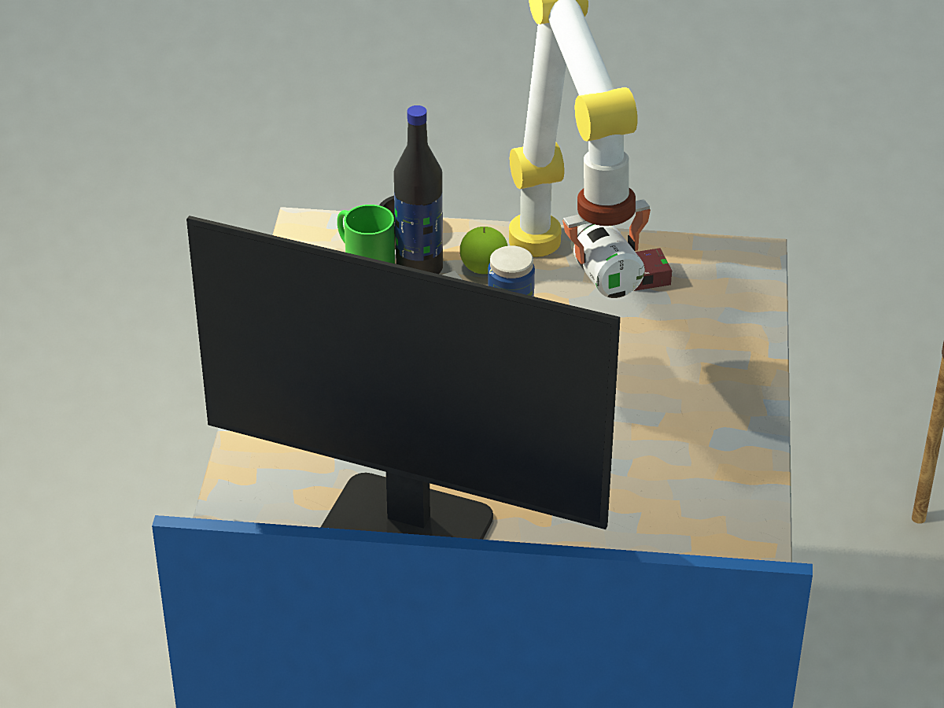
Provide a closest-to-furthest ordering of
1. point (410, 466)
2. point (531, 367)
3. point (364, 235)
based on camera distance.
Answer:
point (531, 367) → point (410, 466) → point (364, 235)

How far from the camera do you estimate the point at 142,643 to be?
403.0 cm

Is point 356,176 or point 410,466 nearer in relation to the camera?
point 410,466

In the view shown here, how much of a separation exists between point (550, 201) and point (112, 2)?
103.29 inches

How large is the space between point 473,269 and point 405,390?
0.630m

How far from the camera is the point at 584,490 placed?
2847 mm

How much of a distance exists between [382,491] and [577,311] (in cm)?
55.2

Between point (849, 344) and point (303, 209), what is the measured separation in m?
1.566

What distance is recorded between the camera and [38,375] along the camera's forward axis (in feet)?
15.115

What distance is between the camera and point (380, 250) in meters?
3.415

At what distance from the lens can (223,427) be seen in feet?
9.927

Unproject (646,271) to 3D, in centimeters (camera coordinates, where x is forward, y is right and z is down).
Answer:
(343.1, 27.7, -13.2)

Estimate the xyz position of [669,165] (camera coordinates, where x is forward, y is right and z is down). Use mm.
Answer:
(5197, 477, -454)

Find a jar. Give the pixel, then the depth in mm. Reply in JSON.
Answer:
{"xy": [610, 260], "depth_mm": 3118}

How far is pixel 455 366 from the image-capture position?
2.790 metres

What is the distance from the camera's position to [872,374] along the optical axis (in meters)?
4.617

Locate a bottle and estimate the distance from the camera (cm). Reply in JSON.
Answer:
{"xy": [418, 200], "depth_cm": 335.7}

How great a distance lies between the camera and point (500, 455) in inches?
112.68

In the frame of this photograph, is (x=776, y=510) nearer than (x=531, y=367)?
No
